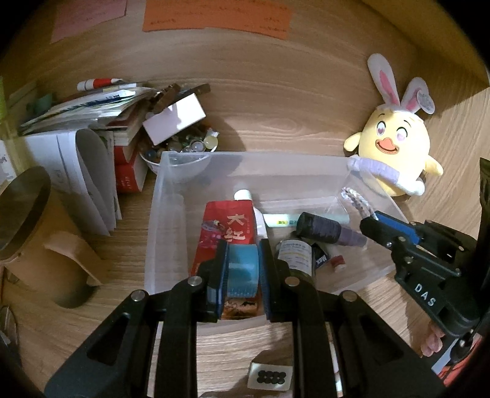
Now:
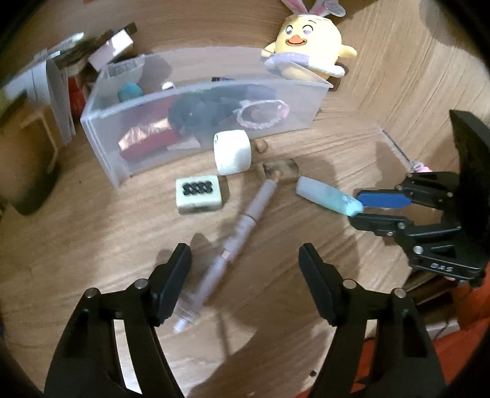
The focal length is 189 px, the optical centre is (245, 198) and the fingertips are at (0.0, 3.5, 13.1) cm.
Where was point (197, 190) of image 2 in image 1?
[270, 379]
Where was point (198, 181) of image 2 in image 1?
[275, 371]
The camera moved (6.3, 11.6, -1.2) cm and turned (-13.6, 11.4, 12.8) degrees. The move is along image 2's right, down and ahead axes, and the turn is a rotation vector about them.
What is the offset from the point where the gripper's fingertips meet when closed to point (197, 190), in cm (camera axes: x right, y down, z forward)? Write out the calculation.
Same point in image 1: (270, 379)
Lens distortion: too large to triangulate
Estimated depth ≈ 14.0 cm
Right of the camera = (x − centre x) × depth / focal length = (197 − 245) × 14.0 / 189 = -3.6 cm
Down from the camera = (y − centre y) × depth / focal length = (190 − 198) × 14.0 / 189 = -0.6 cm
Offset = (right, down, depth) − fingertips = (-3.6, -0.6, 14.0) − (0.0, 3.5, 13.1) = (-3.6, -4.1, 0.9) cm
Would the fingertips close on that exact spot? no
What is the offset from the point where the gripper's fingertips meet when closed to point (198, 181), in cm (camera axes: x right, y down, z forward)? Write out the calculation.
Same point in image 1: (275, 371)
Lens distortion: too large to triangulate
Estimated depth ≈ 14.5 cm
Right of the camera = (x − centre x) × depth / focal length = (198 − 245) × 14.5 / 189 = -3.6 cm
Down from the camera = (y − centre y) × depth / focal length = (181 − 198) × 14.5 / 189 = -1.3 cm
Offset = (right, down, depth) − fingertips = (-3.6, -1.3, 14.5) − (0.0, 3.5, 13.1) = (-3.6, -4.8, 1.4) cm
Would the fingertips close on that exact spot? no
